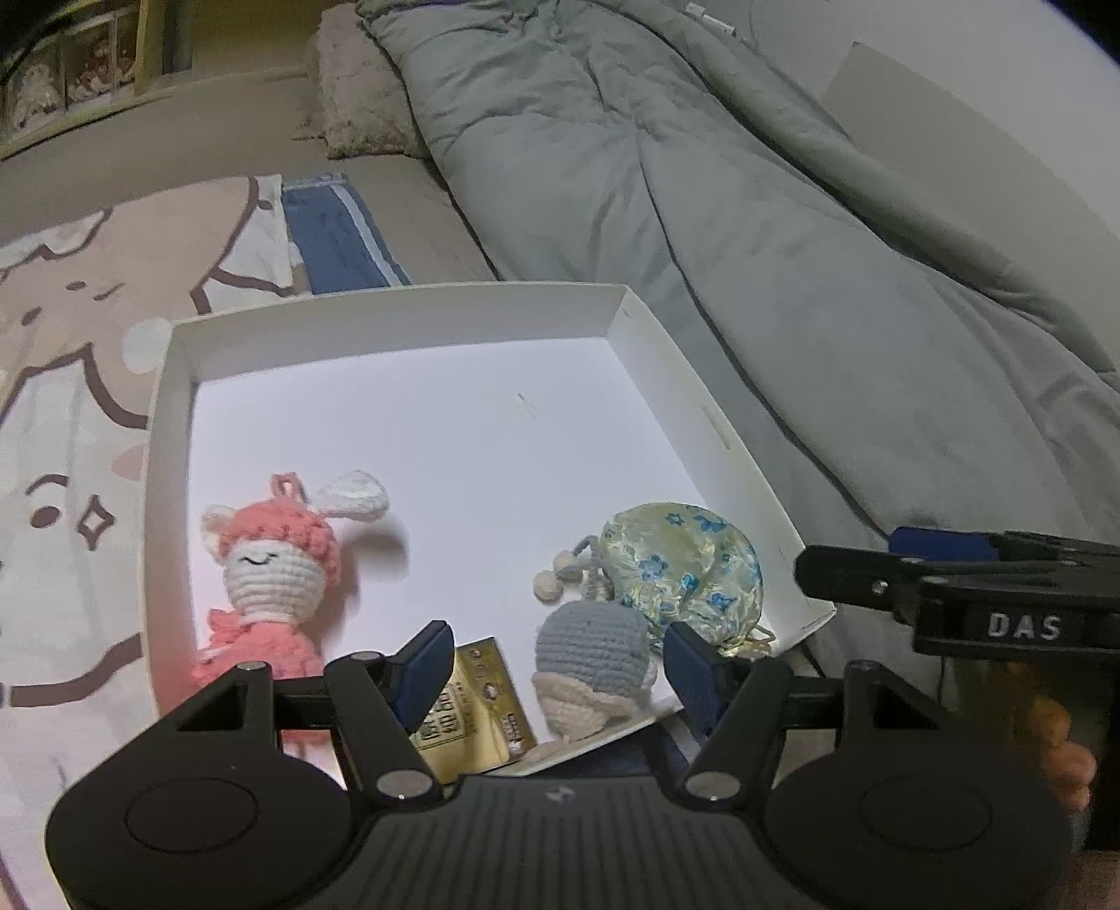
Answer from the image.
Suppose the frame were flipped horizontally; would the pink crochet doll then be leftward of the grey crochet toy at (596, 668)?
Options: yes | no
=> no
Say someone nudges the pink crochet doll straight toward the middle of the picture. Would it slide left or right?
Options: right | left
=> right
